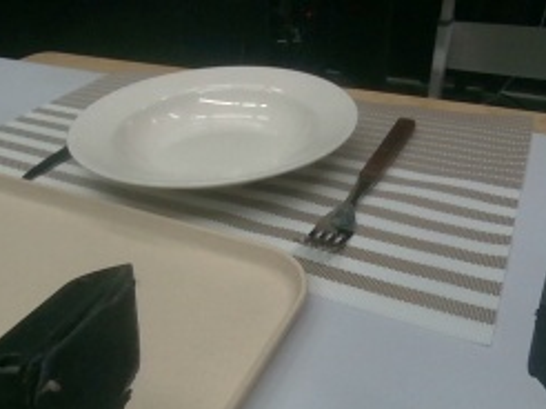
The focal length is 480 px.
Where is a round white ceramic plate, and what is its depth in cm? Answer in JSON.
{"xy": [225, 125], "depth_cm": 40.8}
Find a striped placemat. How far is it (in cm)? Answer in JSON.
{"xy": [418, 267], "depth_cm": 27.1}
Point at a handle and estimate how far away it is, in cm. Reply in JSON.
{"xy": [382, 158], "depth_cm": 35.4}
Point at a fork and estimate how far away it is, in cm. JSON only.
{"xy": [334, 230], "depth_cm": 29.8}
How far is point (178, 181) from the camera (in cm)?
30.5
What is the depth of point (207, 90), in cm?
42.6
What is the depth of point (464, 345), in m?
0.226
